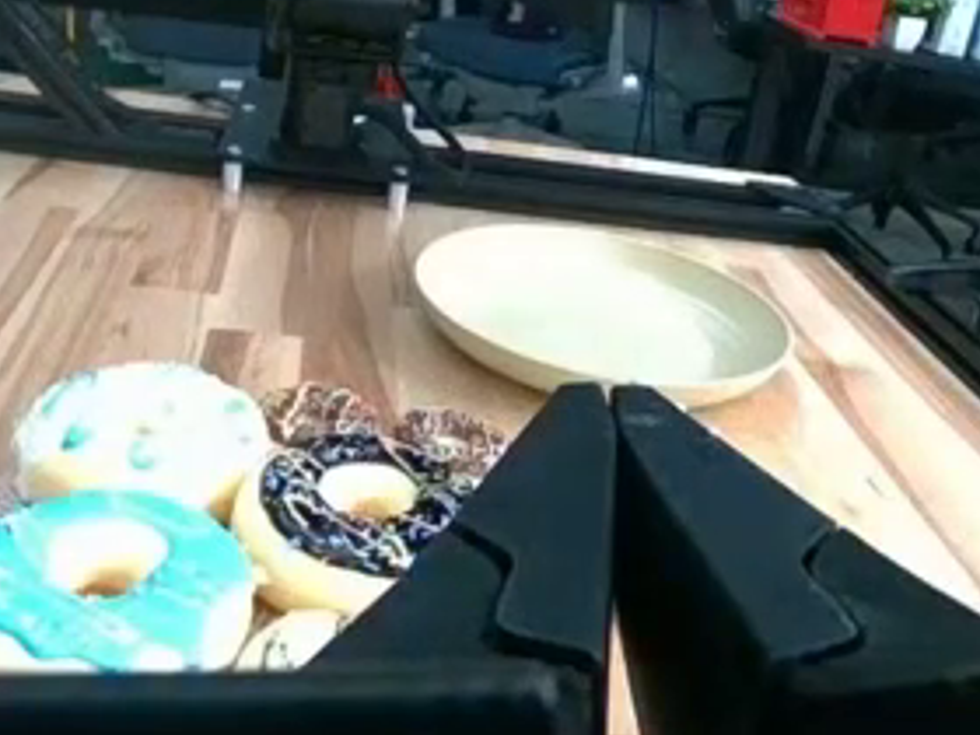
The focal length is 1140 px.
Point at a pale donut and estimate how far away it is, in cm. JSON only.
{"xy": [145, 425], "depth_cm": 38.0}
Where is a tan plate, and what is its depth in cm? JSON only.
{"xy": [565, 302], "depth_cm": 63.7}
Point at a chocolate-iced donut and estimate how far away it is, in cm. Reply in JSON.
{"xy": [344, 498], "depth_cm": 36.6}
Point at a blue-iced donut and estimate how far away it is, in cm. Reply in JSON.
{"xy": [96, 582], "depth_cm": 31.6}
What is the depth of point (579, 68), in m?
3.269
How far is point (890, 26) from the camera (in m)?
2.383
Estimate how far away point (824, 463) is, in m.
0.521
